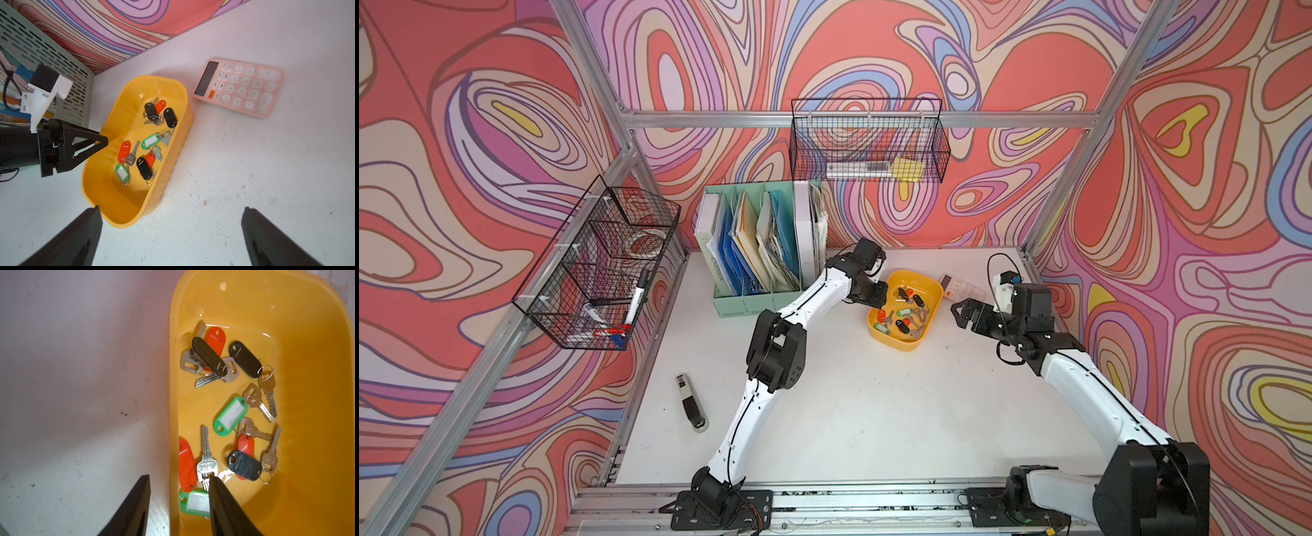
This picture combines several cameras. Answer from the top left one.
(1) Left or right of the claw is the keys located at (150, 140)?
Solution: left
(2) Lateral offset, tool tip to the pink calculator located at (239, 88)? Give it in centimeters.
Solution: 11.3 right
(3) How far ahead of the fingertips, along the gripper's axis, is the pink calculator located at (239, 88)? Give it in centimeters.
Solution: 20.6
